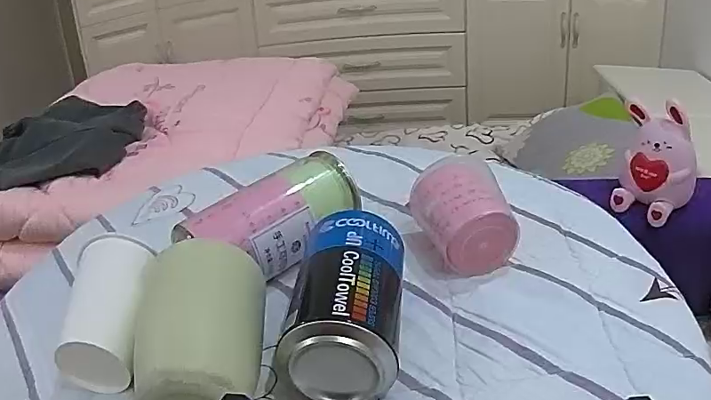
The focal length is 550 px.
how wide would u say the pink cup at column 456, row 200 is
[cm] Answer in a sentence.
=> The pink cup at column 456, row 200 is approximately 5.8 cm in width.
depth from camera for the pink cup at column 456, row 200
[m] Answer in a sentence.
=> The pink cup at column 456, row 200 appears at a camera distance of 0.370 m.
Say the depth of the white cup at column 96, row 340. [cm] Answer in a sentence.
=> The distance from the camera to the white cup at column 96, row 340 is 27.1 cm.
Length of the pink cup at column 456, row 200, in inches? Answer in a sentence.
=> The estimate for the length of the pink cup at column 456, row 200 is 3.5 in.
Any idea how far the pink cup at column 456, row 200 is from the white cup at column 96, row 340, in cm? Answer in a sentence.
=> The distance separating the pink cup at column 456, row 200 and the white cup at column 96, row 340 is roughly 24.7 cm.
